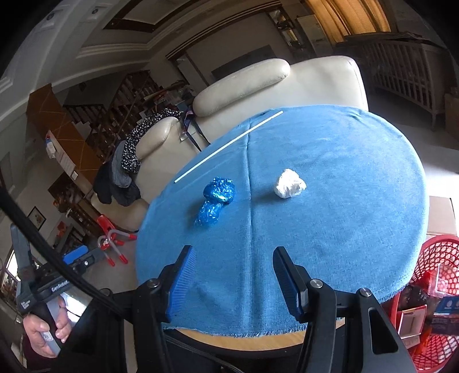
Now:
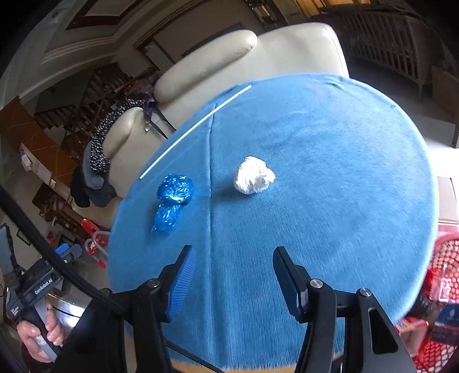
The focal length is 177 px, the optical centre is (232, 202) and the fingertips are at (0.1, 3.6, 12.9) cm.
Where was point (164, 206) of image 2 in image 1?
[209, 202]
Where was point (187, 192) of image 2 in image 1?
[231, 193]
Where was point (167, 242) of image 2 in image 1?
[209, 234]
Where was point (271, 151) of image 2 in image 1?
[302, 168]
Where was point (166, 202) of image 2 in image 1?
[212, 199]
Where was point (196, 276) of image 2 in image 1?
[237, 262]
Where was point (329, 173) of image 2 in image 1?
[346, 186]
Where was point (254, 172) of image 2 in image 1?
[290, 181]
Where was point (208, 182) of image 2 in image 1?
[248, 188]
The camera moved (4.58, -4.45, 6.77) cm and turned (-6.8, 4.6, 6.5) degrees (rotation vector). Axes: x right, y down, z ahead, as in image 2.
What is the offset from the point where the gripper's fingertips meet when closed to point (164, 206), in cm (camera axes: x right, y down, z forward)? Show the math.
Same point in image 1: (209, 202)
Lens distortion: too large to triangulate
Depth ~ 32.3 cm
Right of the camera ~ -13.1 cm
Down from the camera ~ 0.8 cm
Offset = (right, down, depth) - fingertips = (-13.1, 0.8, 32.3) - (0.1, 3.6, 12.9) = (-13.2, -2.8, 19.4) cm
Between the fingers? no
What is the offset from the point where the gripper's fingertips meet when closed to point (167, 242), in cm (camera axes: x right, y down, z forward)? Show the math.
Same point in image 1: (209, 234)
Lens distortion: too large to triangulate
Depth ~ 31.2 cm
Right of the camera ~ -12.2 cm
Down from the camera ~ 7.7 cm
Offset = (right, down, depth) - fingertips = (-12.2, 7.7, 31.2) - (0.1, 3.6, 12.9) = (-12.3, 4.1, 18.3) cm
Between the fingers? no
